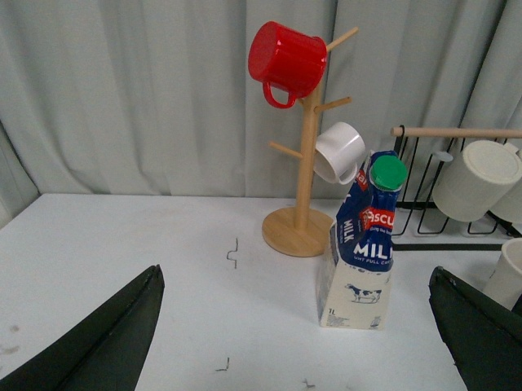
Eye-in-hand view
Measured from the fingertips, the cup at column 287, row 59 is 310 mm away.
Distance from the claw tips to the small white mug at column 486, row 170 is estimated at 428 mm.
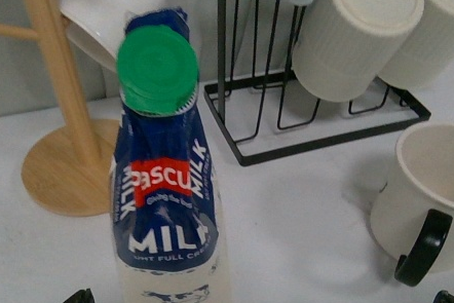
Measured from the fingertips, the cup at column 363, row 15 is 270 mm away.
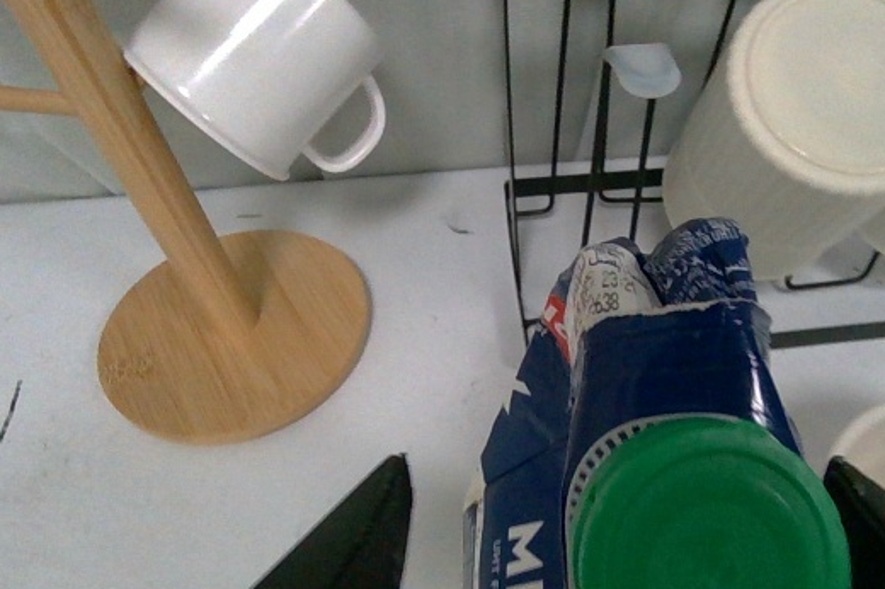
Measured from the fingertips, the cup at column 256, row 48 is 197 mm away.
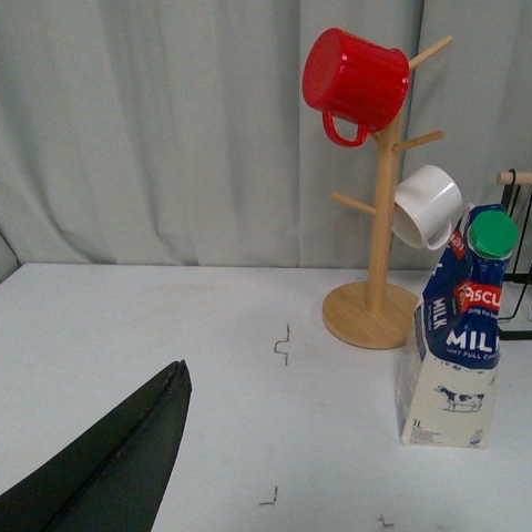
Measured from the fingertips, the cup at column 427, row 200 is 389 mm away.
